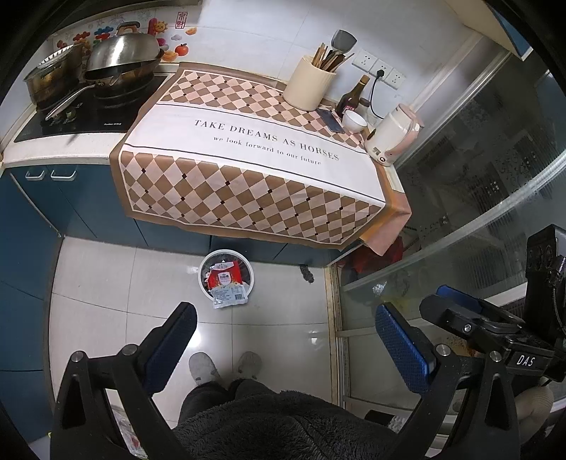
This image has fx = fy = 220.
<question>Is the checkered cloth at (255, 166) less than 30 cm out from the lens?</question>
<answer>no</answer>
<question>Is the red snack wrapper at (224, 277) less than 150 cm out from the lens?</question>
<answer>yes</answer>
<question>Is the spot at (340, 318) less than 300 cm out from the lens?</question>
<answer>yes</answer>
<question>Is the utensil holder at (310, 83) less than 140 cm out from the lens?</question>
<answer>yes</answer>
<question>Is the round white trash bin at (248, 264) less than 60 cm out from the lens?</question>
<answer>no</answer>
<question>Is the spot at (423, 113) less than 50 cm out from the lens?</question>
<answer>no</answer>
